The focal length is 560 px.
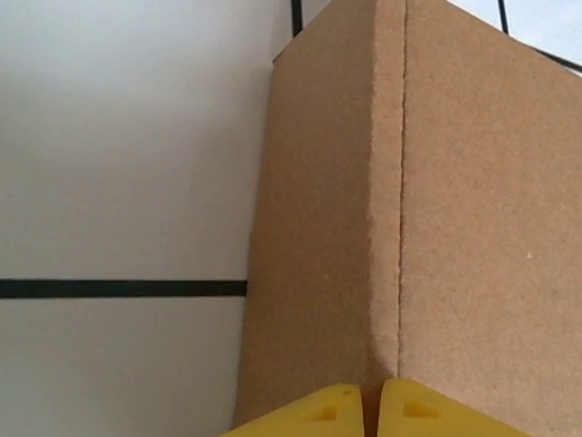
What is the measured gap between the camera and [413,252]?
0.105 metres

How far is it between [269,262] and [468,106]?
0.058 meters

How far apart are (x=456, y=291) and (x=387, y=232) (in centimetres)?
1.9

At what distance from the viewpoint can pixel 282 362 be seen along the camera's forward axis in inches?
4.66

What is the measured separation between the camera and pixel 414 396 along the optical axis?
84 mm

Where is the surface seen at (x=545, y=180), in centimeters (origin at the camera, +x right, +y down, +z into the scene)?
(6.1, -0.9, 12.9)

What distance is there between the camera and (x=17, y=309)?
0.117 metres

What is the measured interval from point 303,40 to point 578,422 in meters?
0.111

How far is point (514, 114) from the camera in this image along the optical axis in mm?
130

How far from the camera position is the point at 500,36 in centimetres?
13.6

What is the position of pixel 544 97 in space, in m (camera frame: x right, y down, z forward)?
(0.065, -0.031, 0.138)

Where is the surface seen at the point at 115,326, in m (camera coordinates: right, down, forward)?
(-0.037, 0.023, 0.125)

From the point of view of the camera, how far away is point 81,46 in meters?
0.134

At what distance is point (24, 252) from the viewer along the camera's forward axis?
120 mm

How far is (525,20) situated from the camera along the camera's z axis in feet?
0.755

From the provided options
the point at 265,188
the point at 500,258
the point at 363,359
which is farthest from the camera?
the point at 265,188

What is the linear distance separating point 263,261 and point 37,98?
6.1 cm

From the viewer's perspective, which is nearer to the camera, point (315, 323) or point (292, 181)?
point (315, 323)

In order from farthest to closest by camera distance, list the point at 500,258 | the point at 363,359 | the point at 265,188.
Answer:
the point at 265,188
the point at 500,258
the point at 363,359

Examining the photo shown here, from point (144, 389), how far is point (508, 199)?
0.090 m

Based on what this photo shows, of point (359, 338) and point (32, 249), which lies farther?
point (32, 249)

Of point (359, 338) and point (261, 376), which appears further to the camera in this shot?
point (261, 376)

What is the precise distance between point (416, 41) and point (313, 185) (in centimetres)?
3.9
